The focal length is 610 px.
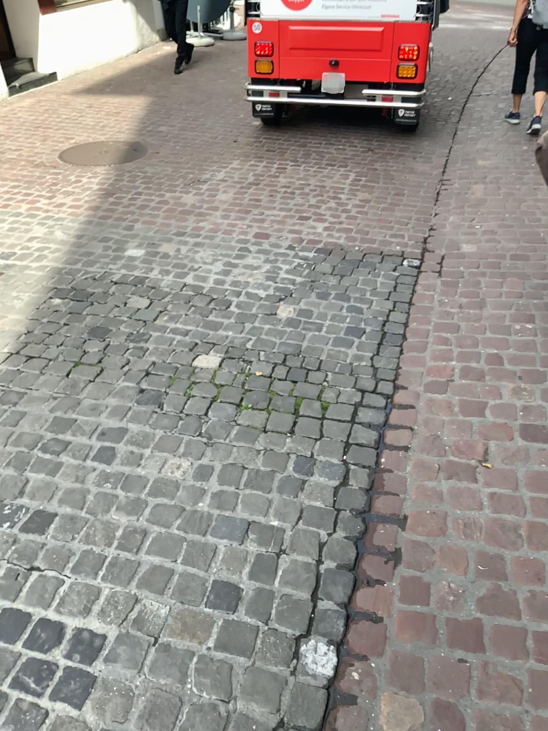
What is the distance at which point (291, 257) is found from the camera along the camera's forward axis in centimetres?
351

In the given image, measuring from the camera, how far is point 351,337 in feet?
9.14

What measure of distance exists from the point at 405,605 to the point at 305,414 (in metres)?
0.86

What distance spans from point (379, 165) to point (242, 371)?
9.98 ft

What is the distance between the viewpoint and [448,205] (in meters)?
4.21

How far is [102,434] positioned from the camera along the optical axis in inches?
86.3

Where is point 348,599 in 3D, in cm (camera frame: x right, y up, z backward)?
(20, -66, -165)

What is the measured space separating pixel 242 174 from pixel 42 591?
371cm

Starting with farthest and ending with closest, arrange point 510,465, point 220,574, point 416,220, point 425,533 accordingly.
point 416,220 → point 510,465 → point 425,533 → point 220,574

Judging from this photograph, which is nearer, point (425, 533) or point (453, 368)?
point (425, 533)

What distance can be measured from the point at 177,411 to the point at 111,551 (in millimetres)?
665

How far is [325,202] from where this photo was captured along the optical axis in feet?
13.8

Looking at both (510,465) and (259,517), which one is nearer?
(259,517)

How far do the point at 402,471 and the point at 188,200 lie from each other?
9.40 feet

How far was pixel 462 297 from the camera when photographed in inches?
121

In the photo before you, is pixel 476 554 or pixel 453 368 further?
pixel 453 368

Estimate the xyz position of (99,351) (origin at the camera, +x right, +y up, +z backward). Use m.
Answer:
(-0.75, 0.03, -2.65)

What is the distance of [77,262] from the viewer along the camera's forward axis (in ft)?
11.2

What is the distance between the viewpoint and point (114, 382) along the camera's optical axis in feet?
8.06

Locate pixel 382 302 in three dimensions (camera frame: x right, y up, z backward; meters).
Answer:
(0.55, 0.28, -3.06)

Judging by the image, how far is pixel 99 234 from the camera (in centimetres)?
378

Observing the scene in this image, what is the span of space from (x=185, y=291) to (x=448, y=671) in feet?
7.14

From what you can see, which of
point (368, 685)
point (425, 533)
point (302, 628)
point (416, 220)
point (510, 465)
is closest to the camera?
point (368, 685)
